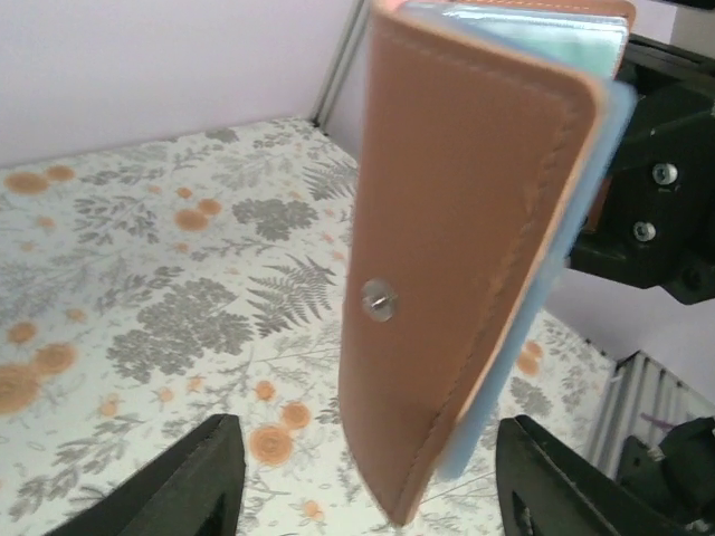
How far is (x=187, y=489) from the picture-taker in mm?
66

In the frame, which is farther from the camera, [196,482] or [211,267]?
[211,267]

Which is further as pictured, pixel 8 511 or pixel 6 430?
pixel 6 430

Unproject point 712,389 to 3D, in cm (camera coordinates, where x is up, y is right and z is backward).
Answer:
(-19.3, 56.6, -75.8)

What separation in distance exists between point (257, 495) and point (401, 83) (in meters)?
0.404

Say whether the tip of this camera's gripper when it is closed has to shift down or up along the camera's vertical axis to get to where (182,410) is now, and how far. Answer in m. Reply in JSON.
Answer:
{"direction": "down", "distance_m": 0.093}

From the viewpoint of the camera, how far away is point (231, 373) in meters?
0.478

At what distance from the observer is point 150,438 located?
40.5 centimetres

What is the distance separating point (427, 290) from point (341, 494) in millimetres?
398

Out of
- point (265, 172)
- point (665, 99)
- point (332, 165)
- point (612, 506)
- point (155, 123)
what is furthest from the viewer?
point (332, 165)

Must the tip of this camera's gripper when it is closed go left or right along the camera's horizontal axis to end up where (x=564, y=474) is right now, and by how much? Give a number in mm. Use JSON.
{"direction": "right", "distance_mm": 26}

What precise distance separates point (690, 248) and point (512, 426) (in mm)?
117

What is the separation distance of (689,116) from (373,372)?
0.113m

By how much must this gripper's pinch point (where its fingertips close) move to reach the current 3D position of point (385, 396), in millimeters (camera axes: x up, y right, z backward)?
(5, 3, -13)

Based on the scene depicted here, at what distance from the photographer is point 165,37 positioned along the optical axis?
602 millimetres

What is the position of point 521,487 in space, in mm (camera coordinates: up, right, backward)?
(-33, 24, -71)

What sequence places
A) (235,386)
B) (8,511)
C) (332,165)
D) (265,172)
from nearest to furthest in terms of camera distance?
(8,511) → (235,386) → (265,172) → (332,165)

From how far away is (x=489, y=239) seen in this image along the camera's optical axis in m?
0.079

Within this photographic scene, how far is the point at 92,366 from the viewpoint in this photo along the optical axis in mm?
428

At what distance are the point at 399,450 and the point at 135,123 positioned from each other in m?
0.671

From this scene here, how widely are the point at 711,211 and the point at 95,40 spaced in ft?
1.988

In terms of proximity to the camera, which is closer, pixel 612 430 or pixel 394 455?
pixel 394 455

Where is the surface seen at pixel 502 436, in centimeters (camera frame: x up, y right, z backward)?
(-3.0, 2.6, -8.6)

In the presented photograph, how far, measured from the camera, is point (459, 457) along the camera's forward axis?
10.3 cm

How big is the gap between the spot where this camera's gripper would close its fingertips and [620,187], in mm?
120

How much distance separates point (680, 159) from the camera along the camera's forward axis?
139 millimetres

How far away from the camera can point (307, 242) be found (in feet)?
2.183
